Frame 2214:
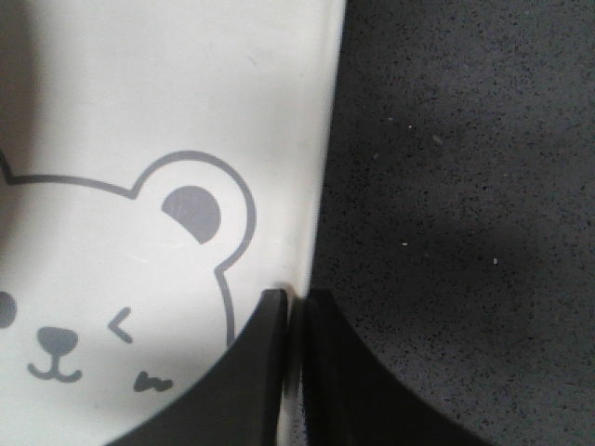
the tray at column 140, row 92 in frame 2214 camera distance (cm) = 13.8
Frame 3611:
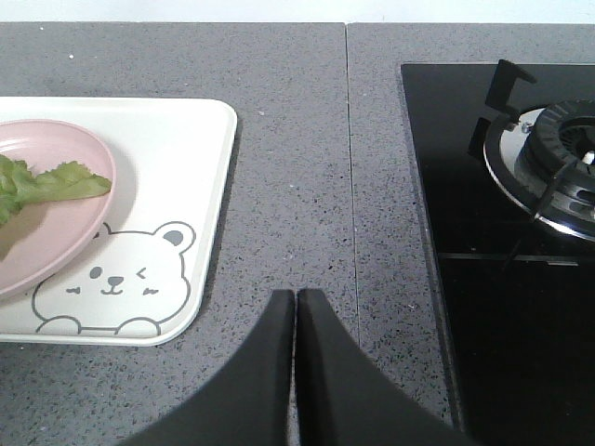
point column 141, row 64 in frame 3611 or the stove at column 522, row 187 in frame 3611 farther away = point column 141, row 64 in frame 3611
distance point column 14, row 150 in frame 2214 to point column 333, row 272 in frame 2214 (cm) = 17.0
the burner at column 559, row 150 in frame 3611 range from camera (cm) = 38.1
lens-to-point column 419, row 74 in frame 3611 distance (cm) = 51.4
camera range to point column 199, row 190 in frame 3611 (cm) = 40.7
